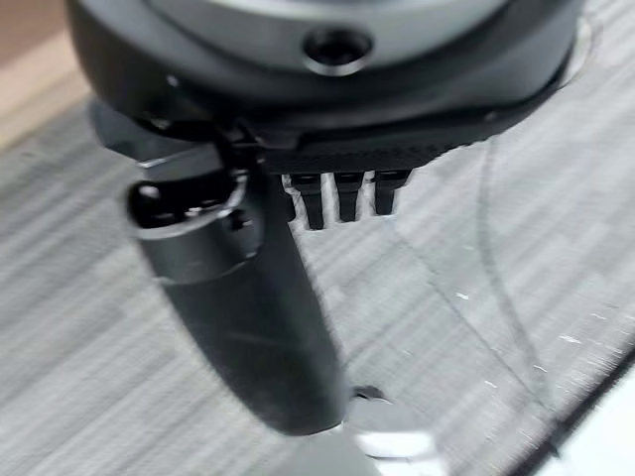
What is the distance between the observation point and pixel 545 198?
66.2 cm

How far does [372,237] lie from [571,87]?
617 mm

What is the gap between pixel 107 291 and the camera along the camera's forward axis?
60.0 cm

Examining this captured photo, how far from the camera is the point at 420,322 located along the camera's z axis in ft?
1.961

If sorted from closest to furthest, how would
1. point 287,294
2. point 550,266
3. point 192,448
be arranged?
point 287,294, point 192,448, point 550,266

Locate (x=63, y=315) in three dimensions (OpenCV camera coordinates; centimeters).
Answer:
(-49.8, 13.1, 58.9)

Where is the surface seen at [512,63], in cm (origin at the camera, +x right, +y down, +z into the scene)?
(3.2, -3.1, 4.9)

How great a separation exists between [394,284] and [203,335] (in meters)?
0.566

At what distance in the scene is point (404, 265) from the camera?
0.623m

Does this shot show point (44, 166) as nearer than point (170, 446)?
No

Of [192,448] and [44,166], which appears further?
[44,166]

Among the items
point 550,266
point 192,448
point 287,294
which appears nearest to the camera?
point 287,294

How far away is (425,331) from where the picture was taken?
59.4cm

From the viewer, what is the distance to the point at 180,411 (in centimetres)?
55.8

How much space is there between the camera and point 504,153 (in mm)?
681

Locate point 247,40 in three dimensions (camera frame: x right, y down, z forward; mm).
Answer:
(-10, -31, 45)

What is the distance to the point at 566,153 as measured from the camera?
2.237ft

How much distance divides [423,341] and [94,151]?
0.807m

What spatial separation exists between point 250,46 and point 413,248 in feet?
2.045

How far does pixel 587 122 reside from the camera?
0.694m

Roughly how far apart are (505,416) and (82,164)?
3.288 feet

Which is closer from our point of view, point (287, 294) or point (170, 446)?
point (287, 294)

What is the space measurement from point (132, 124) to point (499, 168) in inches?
30.47
